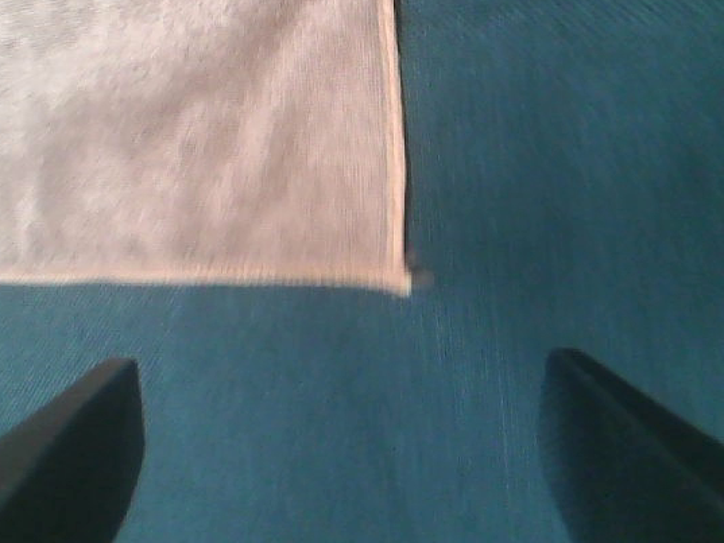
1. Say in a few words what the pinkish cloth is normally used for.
Wiping or drying things
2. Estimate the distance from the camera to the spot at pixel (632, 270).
0.19 meters
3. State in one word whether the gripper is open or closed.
Open
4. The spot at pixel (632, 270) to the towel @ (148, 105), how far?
0.17 meters
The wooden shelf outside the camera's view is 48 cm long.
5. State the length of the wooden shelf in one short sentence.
The wooden shelf is 48 cm long.
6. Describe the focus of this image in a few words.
Slightly blurry and soft
